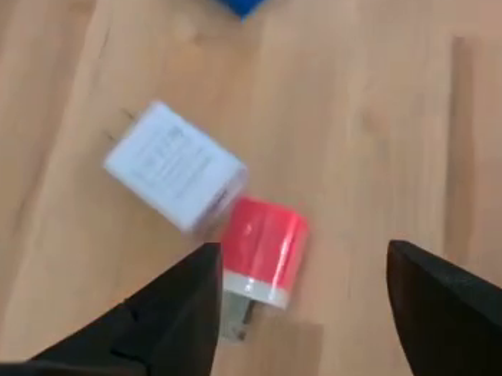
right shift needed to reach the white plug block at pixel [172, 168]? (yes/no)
no
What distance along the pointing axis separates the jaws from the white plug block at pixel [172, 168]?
7.8 cm
